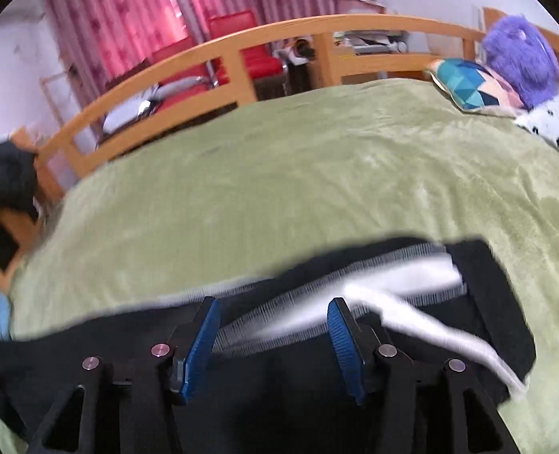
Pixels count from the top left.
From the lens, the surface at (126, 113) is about 50 in away.
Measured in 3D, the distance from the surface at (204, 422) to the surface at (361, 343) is 7 in.
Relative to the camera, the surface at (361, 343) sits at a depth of 3 in.
